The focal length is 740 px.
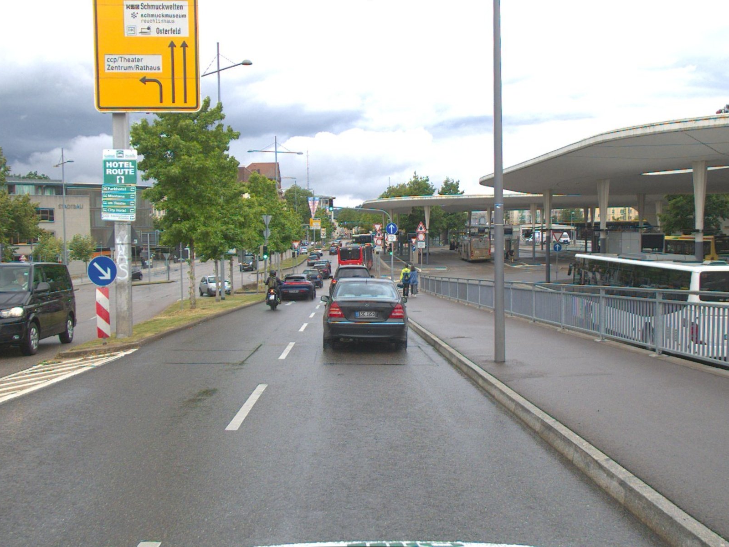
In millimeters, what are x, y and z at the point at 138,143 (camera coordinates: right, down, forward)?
(-7832, -4295, 25528)

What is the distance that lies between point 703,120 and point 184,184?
59.5 feet

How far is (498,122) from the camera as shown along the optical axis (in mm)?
11141

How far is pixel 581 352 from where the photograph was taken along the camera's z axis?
11964mm

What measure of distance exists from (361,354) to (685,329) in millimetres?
5888

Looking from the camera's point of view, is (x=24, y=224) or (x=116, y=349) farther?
(x=24, y=224)

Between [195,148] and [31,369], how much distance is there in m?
14.4

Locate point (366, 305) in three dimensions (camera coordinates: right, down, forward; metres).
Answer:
(0.03, 0.56, 13.70)

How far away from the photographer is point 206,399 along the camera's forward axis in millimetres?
8969

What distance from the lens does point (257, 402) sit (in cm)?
875

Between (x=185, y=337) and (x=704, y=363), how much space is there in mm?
11444

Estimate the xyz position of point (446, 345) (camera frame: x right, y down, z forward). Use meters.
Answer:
(1.57, 1.31, 14.12)

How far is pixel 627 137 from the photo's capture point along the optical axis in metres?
27.5

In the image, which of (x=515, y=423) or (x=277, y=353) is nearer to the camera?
(x=515, y=423)

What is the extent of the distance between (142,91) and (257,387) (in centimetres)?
894

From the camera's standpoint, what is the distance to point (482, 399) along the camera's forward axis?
9.15 metres

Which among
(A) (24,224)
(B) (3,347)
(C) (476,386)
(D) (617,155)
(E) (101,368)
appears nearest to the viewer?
(C) (476,386)

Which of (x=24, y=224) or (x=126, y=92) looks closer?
(x=126, y=92)

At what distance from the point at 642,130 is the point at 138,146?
59.2 ft

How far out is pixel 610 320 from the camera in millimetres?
13650

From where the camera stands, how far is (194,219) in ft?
87.6

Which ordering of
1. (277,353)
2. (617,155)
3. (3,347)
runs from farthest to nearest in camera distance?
(617,155) > (3,347) > (277,353)

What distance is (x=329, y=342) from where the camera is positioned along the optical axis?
1391 centimetres
